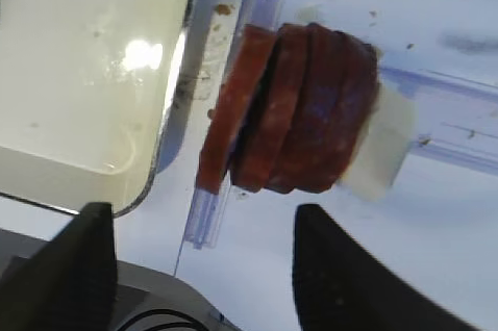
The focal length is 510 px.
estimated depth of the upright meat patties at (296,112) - 0.165 m
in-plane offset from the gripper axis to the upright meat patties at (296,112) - 0.030 m to the right, 0.011 m up
